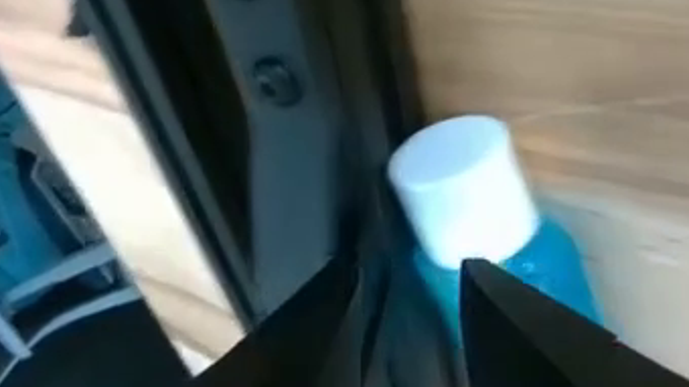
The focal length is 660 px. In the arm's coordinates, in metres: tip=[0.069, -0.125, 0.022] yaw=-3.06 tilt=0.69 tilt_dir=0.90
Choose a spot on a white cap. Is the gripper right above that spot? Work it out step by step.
White cap: at (454, 165)
Spot straight below the gripper: (439, 233)
Gap right in the picture ≈ -0.001 m
Gap up in the picture ≈ 0.011 m
Picture right, in the arm's axes = (cos(yaw), sin(yaw)) = (cos(-3.06), sin(-3.06)) = (-0.997, -0.082)
Picture up, in the arm's axes = (-sin(yaw), cos(yaw)) = (0.082, -0.997)
Move = gap right * picture right + gap up * picture up = -0.001 * (-0.997, -0.082) + 0.011 * (0.082, -0.997) = (0.002, -0.011) m
Target = tip + move = (0.069, -0.125) + (0.002, -0.011) = (0.071, -0.136) m
Length of the move = sqrt(0.002^2 + (-0.011)^2) = 0.011 m
Lined up (within 0.02 m)? 0.011 < 0.02, so yes
